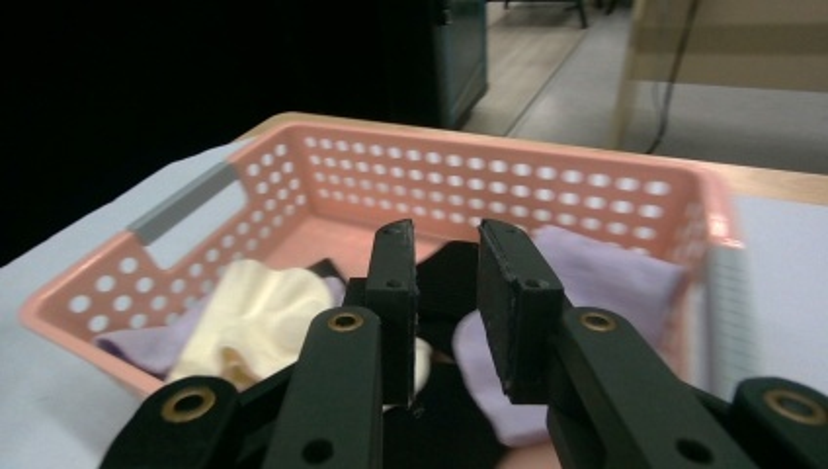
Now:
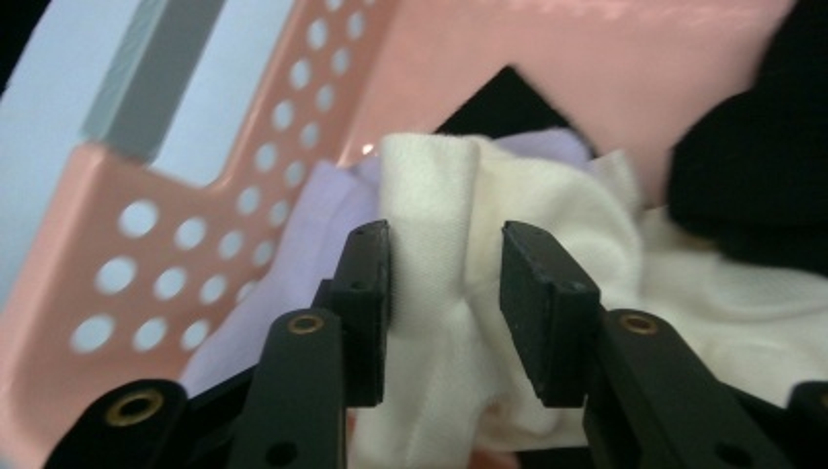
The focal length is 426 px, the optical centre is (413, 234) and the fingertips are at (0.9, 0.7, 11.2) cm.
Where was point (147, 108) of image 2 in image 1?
[157, 226]
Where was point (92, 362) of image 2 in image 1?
[68, 318]
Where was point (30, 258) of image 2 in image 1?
[77, 262]
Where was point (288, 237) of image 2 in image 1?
[186, 316]
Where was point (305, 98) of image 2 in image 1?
[226, 253]
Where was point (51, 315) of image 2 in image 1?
[72, 285]
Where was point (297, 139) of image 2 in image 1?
[214, 270]
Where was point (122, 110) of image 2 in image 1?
[148, 222]
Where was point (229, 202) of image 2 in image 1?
[169, 281]
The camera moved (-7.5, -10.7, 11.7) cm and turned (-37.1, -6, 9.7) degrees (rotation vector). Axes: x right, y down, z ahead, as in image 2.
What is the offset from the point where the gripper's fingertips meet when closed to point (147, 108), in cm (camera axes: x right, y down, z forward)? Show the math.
Match in image 1: (157, 226)
Lens distortion: small
Corrected for the turn = (157, 226) rotated by (37.1, 6, -9.7) degrees = (145, -34)
Shift in y = -34 - 108 = -142 px
Pixels from centre = -34 - 234 = -268 px
Depth = (focal length * move down - pixels from centre * move ahead) / shift = (426 * (-10.7) - (-268) * 11.7) / (-142) = (-4558.2 - (-3135.6)) / (-142) = -1422.6 / (-142) = 10.0 cm
Right of the camera = (x - centre x) * depth / focal length = (147 - 413) * 10.0 / 426 = -6.2 cm
Down from the camera = (y - centre y) * depth / focal length = (108 - 234) * 10.0 / 426 = -3.0 cm
From the fingertips = (right, down, depth) - fingertips = (-6.2, -3.0, 10.0) - (0.9, 0.7, 11.2) = (-7.1, -3.7, -1.2) cm
Would the fingertips close on that exact spot? no
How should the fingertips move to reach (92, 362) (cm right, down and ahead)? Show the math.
Match in image 1: (68, 318)
Lens distortion: small
Corrected for the turn = (68, 318) rotated by (37.1, 6, -9.7) degrees = (118, 88)
Shift in y = 88 - 362 = -274 px
Pixels from centre = 88 - 234 = -146 px
Depth = (focal length * move down - pixels from centre * move ahead) / shift = (426 * (-10.7) - (-146) * 11.7) / (-274) = (-4558.2 - (-1708.2)) / (-274) = -2850 / (-274) = 10.4 cm
Right of the camera = (x - centre x) * depth / focal length = (92 - 413) * 10.4 / 426 = -7.8 cm
Down from the camera = (y - centre y) * depth / focal length = (362 - 234) * 10.4 / 426 = 3.1 cm
From the fingertips = (right, down, depth) - fingertips = (-7.8, 3.1, 10.4) - (0.9, 0.7, 11.2) = (-8.7, 2.4, -0.8) cm
Would the fingertips close on that exact spot? no
